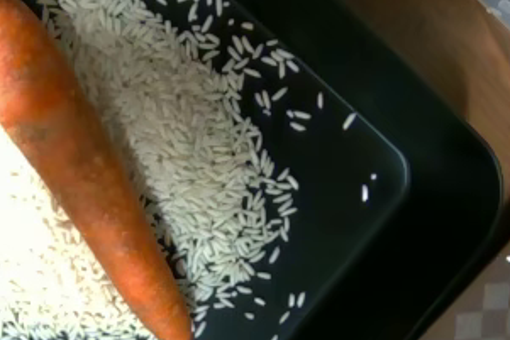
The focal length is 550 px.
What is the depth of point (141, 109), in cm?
19.3
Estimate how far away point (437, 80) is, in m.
0.214
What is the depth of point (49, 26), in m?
0.183
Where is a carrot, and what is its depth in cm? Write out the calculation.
Pixel: (16, 65)
Edges: (52, 192), (114, 151)
Span in pixels = sqrt((114 - 52)^2 + (192 - 151)^2) = 74 px
Physical span ≈ 2.3 cm
Depth = focal length * physical span / span in pixels = 550 * 2.3 / 74 = 17.1 cm
